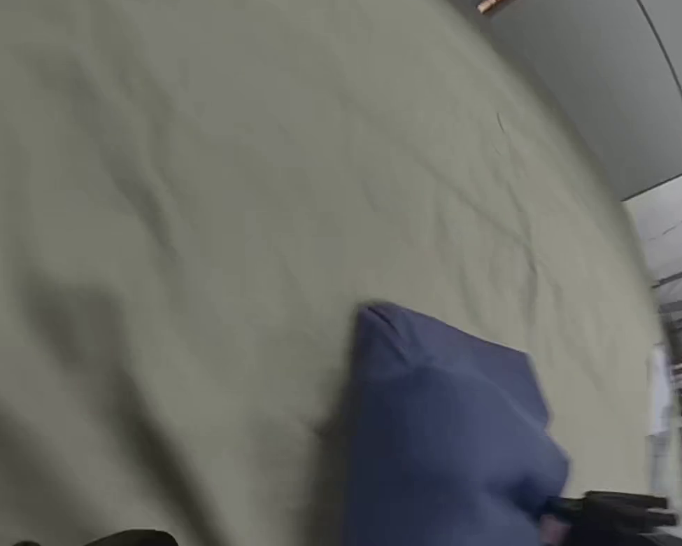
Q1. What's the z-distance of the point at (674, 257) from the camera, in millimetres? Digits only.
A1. 1839

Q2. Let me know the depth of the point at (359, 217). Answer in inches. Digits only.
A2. 7.4

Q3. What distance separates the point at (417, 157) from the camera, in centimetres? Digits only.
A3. 24.0

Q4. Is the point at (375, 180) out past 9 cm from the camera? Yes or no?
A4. Yes.

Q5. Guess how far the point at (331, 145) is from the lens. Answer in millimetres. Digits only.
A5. 192

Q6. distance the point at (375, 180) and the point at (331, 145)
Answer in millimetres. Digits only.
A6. 30

